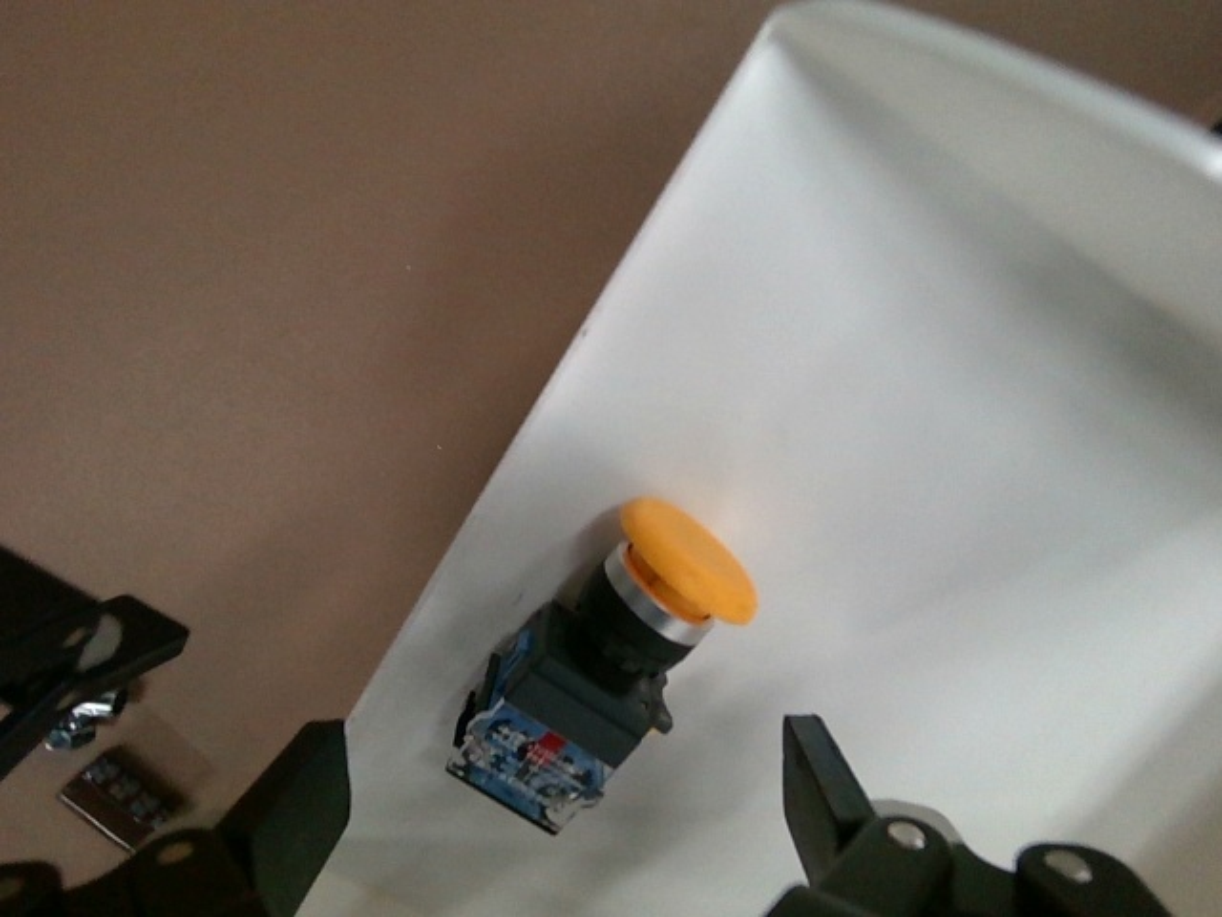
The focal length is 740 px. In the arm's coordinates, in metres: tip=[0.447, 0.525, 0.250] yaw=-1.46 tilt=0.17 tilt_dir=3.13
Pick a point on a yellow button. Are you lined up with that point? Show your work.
Yellow button: at (638, 660)
Spot straight below the gripper: (573, 672)
Error right in the image ~ 0.017 m
Error up in the image ~ 0.000 m
Image right, in the arm's axes = (cos(yaw), sin(yaw)) = (cos(-1.46), sin(-1.46)) = (0.111, -0.994)
Image up, in the arm's axes = (-sin(yaw), cos(yaw)) = (0.994, 0.111)
Move = error right * image right + error up * image up = 0.017 * (0.111, -0.994) + 0.000 * (0.994, 0.111) = (0.002, -0.017) m
Goal = tip + move = (0.447, 0.525) + (0.002, -0.017) = (0.449, 0.508) m
Distance to move = sqrt(0.002**2 + (-0.017)**2) = 0.017 m
Lined up (within 0.02 m)? 0.017 < 0.02, so yes
